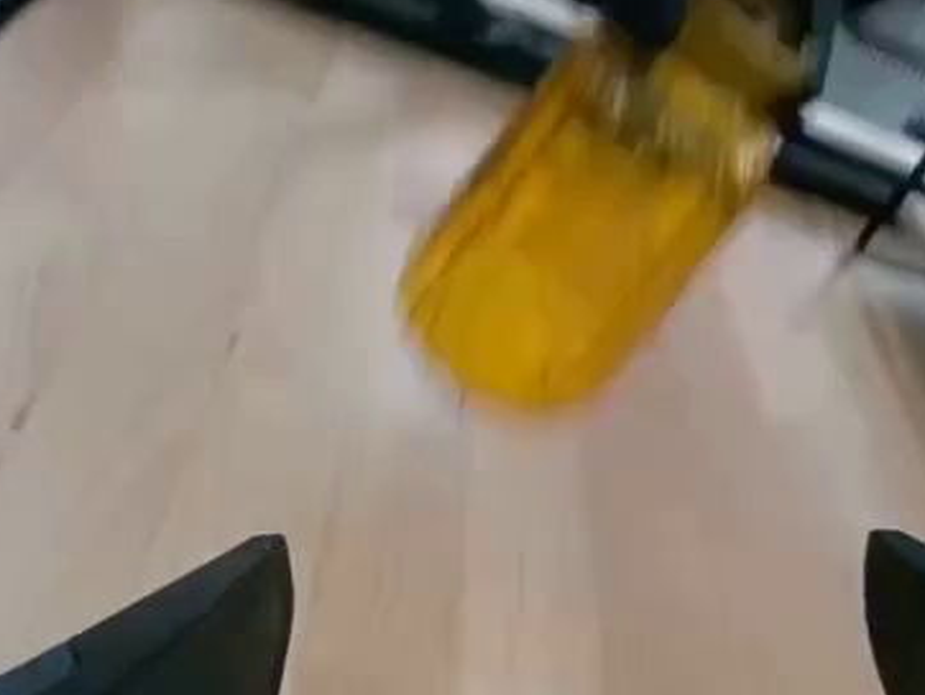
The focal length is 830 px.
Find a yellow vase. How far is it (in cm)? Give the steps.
Position in the image: (624, 169)
Edges: (506, 128), (693, 266)
Size in pixels = sqrt((693 - 506)^2 + (266 - 128)^2) = 232 px
Actual size: about 5.6 cm
Distance = focal length * actual size / size in pixels = 830 * 5.6 / 232 = 20.0 cm
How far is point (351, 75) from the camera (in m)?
0.460
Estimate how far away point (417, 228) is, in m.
0.385
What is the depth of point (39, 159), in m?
0.325
